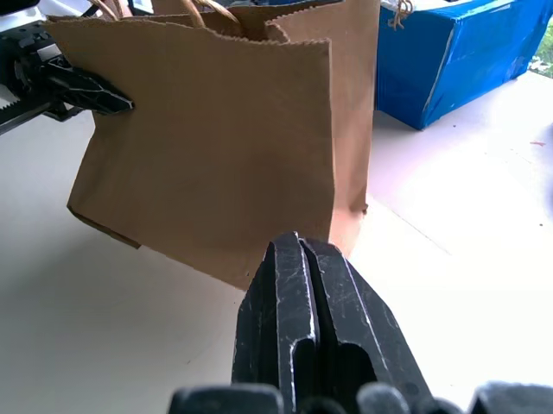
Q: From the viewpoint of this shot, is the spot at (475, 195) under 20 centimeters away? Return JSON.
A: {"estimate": false}
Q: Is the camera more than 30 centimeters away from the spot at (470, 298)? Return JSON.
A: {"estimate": false}
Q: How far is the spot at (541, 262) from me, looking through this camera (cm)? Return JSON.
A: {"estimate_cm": 26.6}
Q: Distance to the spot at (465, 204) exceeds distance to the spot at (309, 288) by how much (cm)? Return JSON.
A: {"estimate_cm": 24.3}
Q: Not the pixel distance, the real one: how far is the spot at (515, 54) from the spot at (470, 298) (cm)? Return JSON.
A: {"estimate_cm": 39.4}
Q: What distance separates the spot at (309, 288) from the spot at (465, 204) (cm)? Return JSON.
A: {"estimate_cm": 29.7}
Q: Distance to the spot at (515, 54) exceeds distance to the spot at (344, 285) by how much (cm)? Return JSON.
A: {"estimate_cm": 38.9}
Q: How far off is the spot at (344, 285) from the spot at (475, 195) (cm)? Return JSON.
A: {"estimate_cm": 30.9}
